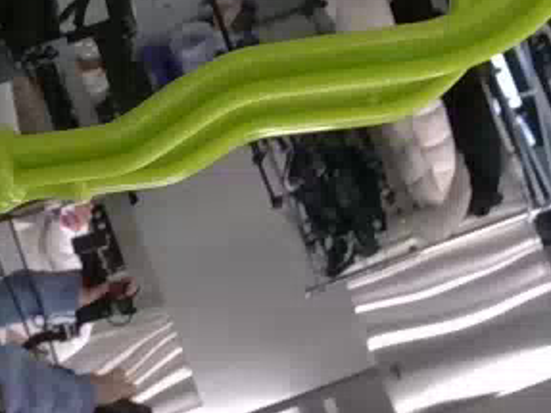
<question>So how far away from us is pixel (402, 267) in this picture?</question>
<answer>387.5 cm.</answer>
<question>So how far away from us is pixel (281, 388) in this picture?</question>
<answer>441.1 cm.</answer>
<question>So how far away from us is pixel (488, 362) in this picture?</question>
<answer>399.6 cm.</answer>
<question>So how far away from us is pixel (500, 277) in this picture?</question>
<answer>394.7 cm.</answer>
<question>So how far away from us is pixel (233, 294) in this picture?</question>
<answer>445.2 cm.</answer>
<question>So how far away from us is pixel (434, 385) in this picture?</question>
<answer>397.0 cm.</answer>
